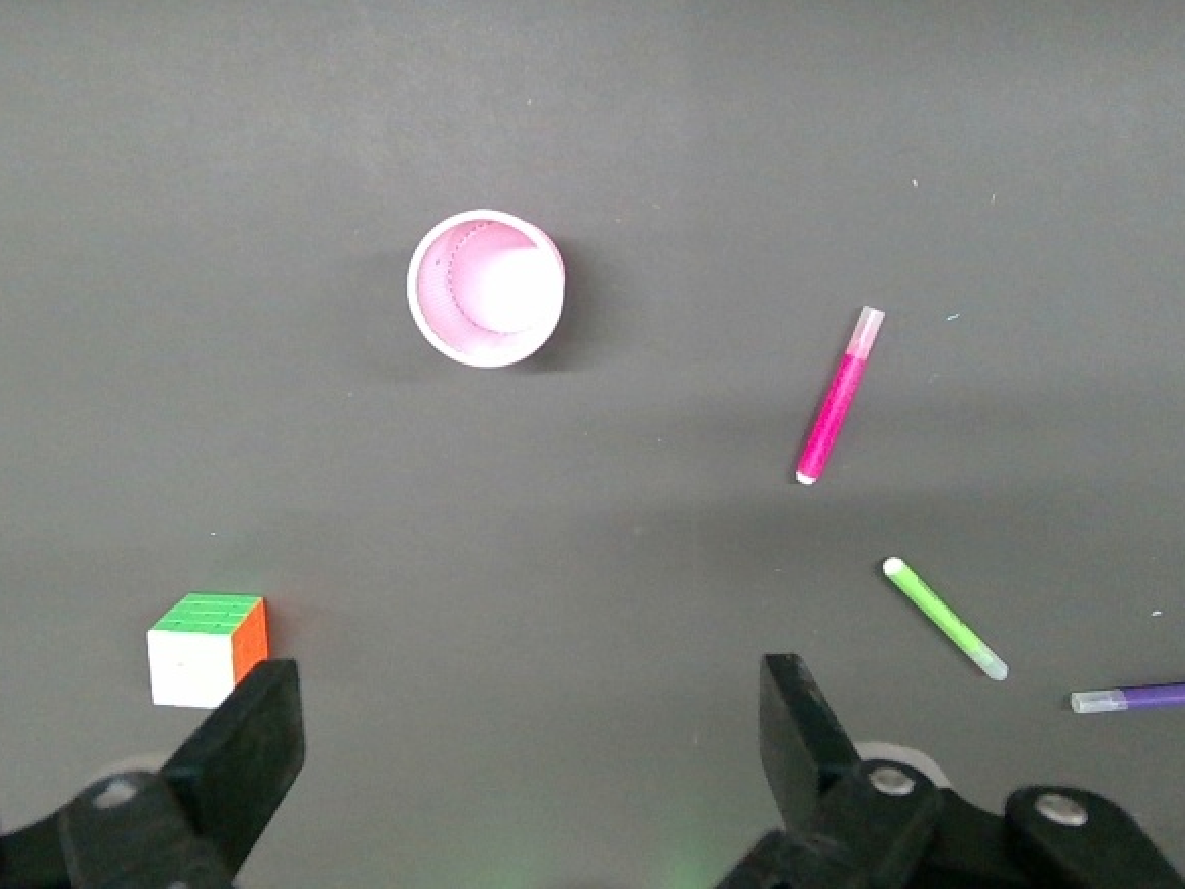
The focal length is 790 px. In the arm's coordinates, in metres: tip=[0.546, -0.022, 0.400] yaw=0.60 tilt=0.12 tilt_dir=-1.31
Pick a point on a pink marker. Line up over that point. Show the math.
Pink marker: pixel (841, 395)
Where the gripper would land: (591, 383)
Gap right in the picture ≈ 0.175 m
Gap up in the picture ≈ -0.011 m
Picture right, in the arm's axes = (cos(yaw), sin(yaw)) = (cos(0.60), sin(0.60)) = (0.825, 0.565)
Picture up, in the arm's axes = (-sin(yaw), cos(yaw)) = (-0.565, 0.825)
Move = gap right × picture right + gap up × picture up = 0.175 × (0.825, 0.565) + (-0.011) × (-0.565, 0.825) = (0.151, 0.090) m
Goal = tip + move = (0.546, -0.022) + (0.151, 0.090) = (0.697, 0.068) m
Distance to move = √(0.151² + 0.090²) = 0.176 m
Lined up before moving (within 0.02 m)? 0.176 ≥ 0.02, so no
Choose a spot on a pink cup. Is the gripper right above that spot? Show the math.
Pink cup: pixel (487, 290)
Where the gripper would land: (591, 383)
Gap right in the picture ≈ -0.071 m
Gap up in the picture ≈ 0.068 m
Picture right, in the arm's axes = (cos(yaw), sin(yaw)) = (cos(0.60), sin(0.60)) = (0.825, 0.565)
Picture up, in the arm's axes = (-sin(yaw), cos(yaw)) = (-0.565, 0.825)
Move = gap right × picture right + gap up × picture up = -0.071 × (0.825, 0.565) + 0.068 × (-0.565, 0.825) = (-0.097, 0.016) m
Goal = tip + move = (0.546, -0.022) + (-0.097, 0.016) = (0.449, -0.006) m
Distance to move = √((-0.097)² + 0.016²) = 0.098 m
Lined up (within 0.02 m)? 0.098 ≥ 0.02, so no
